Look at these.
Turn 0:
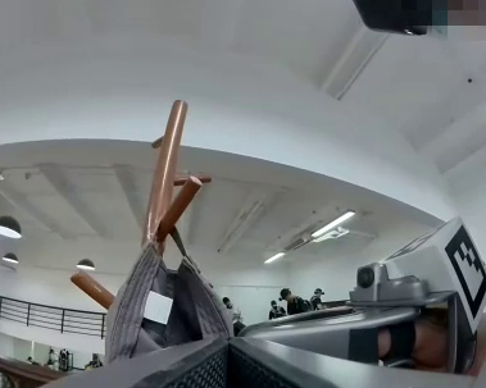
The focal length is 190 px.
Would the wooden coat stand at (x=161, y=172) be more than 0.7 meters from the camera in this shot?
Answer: No
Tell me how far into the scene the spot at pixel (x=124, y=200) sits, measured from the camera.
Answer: It's about 3.62 meters away.
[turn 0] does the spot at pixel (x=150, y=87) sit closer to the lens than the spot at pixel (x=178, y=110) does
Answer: No
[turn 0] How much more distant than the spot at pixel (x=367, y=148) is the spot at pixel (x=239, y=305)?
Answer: The gap is 3.16 meters.
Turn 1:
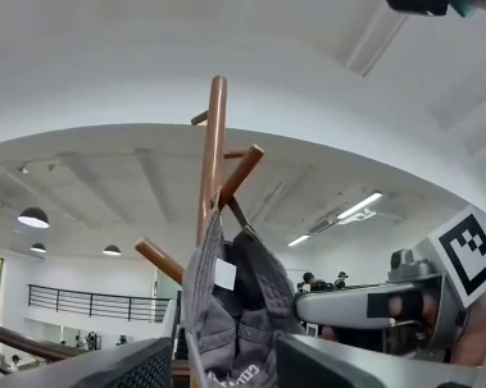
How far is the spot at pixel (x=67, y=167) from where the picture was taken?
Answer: About 2.89 meters.
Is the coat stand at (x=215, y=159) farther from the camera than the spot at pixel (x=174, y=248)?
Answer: No
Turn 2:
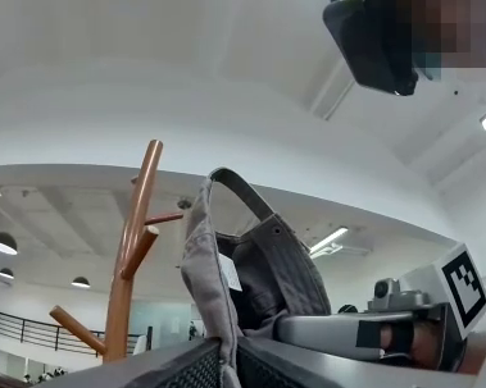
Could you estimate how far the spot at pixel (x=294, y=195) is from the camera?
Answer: Around 1.30 meters.
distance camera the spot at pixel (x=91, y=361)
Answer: The depth is 3.30 meters.
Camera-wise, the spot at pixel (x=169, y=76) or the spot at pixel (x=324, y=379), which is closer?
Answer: I'd say the spot at pixel (x=324, y=379).
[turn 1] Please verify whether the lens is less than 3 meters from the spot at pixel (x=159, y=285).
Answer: No
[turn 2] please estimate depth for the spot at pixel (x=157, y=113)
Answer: Close to 1.36 meters.
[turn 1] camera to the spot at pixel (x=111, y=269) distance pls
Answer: Maybe 4.97 meters.
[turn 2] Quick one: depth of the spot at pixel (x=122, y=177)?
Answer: About 1.06 meters.
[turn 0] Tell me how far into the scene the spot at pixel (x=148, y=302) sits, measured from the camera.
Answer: It's about 0.17 meters away.
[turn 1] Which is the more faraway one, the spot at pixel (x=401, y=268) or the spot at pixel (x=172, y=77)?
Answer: It would be the spot at pixel (x=172, y=77).
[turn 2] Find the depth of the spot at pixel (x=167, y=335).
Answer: Somewhere near 4.47 meters.
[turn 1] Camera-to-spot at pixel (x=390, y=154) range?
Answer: Maybe 1.38 meters.
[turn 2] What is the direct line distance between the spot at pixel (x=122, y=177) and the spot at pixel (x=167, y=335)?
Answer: About 5.66 meters.
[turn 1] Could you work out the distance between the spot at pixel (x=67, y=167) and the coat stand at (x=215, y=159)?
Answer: It comes to 4.14 meters.
